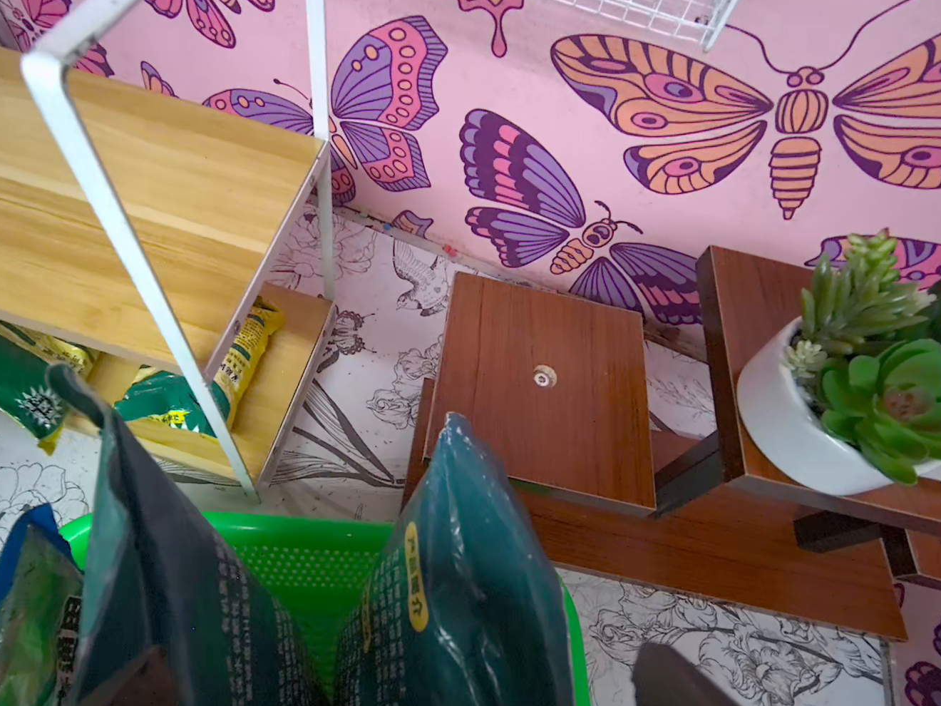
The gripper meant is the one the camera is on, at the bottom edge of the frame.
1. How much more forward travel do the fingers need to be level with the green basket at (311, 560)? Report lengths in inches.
8.0in along the approach axis.
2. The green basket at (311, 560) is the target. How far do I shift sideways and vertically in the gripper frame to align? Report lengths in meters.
To line the gripper up with the green basket at (311, 560) in its own frame, it should move 0.071m to the left and 0.165m down.
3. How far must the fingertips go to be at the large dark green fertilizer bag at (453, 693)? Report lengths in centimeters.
Something like 4.8cm.
